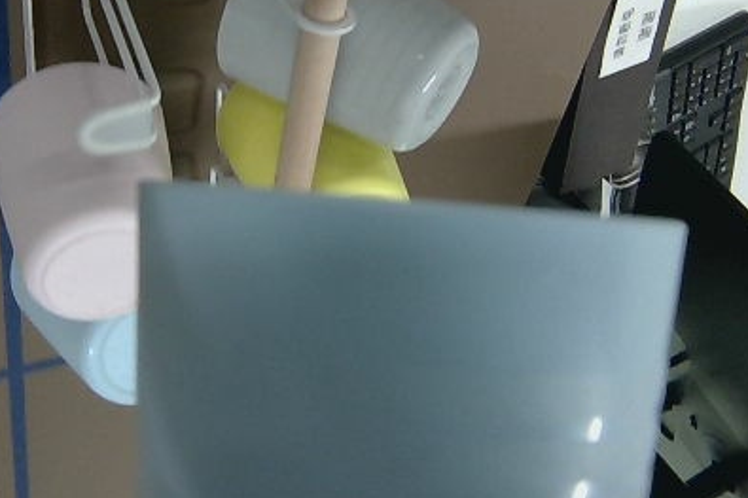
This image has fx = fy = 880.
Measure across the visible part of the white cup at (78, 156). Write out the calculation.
Real size ≈ 10.1 cm
Edge pixels: (56, 65), (118, 315)
Size in the image = √((118 - 56)² + (315 - 65)²) = 258 px
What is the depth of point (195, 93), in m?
0.490
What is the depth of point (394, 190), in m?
0.352
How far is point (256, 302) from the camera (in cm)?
11.7
